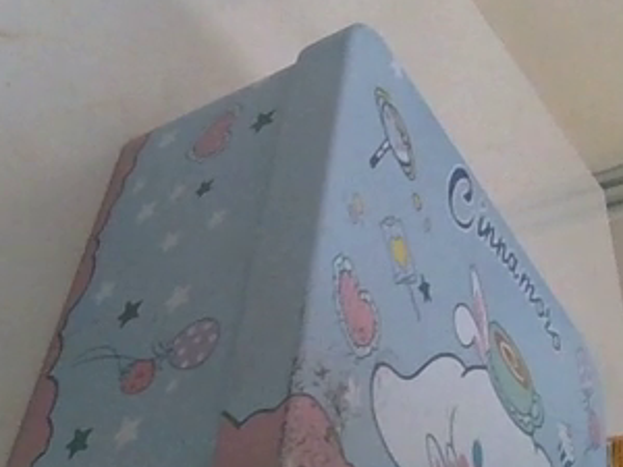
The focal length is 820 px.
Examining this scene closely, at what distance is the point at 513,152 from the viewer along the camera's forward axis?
0.56m

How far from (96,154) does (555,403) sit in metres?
0.15

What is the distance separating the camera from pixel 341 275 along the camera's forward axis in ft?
0.50

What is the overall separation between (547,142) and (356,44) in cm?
49.6

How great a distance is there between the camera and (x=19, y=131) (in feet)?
0.64

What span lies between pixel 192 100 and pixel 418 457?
0.475ft

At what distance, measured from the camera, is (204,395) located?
14.3 centimetres

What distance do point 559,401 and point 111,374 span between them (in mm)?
143

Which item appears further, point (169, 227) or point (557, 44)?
point (557, 44)

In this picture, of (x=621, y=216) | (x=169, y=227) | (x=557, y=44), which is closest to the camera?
(x=169, y=227)

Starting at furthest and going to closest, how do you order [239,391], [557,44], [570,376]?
[557,44] → [570,376] → [239,391]

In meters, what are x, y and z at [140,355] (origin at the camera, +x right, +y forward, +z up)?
(-0.034, 0.161, -0.025)

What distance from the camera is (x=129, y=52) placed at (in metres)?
0.24

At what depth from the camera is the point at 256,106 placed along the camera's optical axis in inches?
7.62

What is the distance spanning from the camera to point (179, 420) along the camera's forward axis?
0.467ft

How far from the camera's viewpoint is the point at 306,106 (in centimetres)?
18.0

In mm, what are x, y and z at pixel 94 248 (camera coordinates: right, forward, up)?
(-54, 200, -4)

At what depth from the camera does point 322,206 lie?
156 millimetres

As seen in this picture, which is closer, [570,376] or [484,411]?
[484,411]

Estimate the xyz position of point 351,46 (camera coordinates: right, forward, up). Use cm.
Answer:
(0.9, 18.7, 4.1)

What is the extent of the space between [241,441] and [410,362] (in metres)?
0.05

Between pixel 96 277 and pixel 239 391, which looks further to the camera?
pixel 96 277
